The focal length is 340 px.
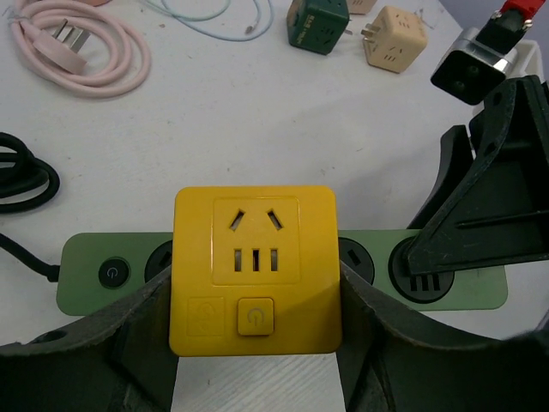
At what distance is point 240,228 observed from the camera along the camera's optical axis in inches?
4.55

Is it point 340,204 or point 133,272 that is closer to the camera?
point 133,272

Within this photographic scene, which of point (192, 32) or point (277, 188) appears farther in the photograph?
point (192, 32)

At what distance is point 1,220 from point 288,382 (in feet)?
0.782

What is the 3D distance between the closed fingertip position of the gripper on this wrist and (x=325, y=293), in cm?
4.3

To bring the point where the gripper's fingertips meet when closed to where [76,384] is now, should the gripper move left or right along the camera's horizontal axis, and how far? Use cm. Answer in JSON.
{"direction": "left", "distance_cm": 2.9}

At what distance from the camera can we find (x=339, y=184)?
0.352 m

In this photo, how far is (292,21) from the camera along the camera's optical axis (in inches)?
15.88

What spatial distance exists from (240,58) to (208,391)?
0.330 metres

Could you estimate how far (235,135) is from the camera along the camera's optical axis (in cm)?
33.1

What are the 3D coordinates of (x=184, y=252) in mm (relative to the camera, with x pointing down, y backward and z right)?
(15, -113, -32)

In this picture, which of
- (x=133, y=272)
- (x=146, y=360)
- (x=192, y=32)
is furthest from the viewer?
(x=192, y=32)

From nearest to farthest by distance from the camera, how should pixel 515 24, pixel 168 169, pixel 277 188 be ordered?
1. pixel 277 188
2. pixel 515 24
3. pixel 168 169

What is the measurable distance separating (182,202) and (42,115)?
0.234m

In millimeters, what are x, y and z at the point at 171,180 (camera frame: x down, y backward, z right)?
(-24, -288, -94)

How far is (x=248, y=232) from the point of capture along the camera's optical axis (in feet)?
0.379

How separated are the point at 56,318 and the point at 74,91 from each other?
0.187 meters

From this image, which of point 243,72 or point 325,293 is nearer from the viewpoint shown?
point 325,293

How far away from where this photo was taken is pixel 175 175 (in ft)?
0.954

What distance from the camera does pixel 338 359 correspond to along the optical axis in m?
0.128

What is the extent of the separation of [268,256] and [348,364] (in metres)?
0.045

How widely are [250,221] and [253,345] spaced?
41 millimetres

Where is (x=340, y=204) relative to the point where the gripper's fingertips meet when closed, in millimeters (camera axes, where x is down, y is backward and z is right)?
(-29, -194, 70)

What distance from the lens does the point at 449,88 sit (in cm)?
25.3

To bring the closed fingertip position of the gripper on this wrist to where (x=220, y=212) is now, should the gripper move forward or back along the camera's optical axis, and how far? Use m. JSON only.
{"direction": "back", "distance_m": 0.031}

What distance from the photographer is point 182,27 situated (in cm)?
36.4

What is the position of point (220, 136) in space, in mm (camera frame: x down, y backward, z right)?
(-70, -324, -57)
